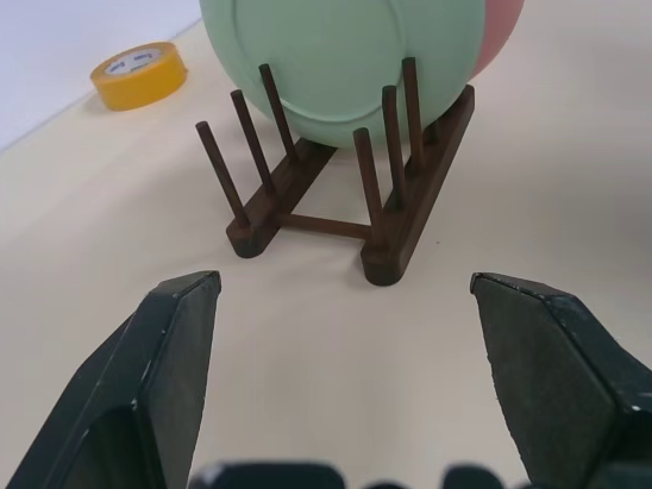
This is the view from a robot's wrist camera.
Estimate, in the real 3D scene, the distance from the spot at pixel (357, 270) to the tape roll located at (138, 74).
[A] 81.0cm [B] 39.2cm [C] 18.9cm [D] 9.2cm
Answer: B
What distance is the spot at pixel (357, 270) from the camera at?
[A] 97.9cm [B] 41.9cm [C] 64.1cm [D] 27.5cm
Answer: D
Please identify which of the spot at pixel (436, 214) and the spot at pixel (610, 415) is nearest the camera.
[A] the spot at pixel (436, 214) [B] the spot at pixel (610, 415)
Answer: B
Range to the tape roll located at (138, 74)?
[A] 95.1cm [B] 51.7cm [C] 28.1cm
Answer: B
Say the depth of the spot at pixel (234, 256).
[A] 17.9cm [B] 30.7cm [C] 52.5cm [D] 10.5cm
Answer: B
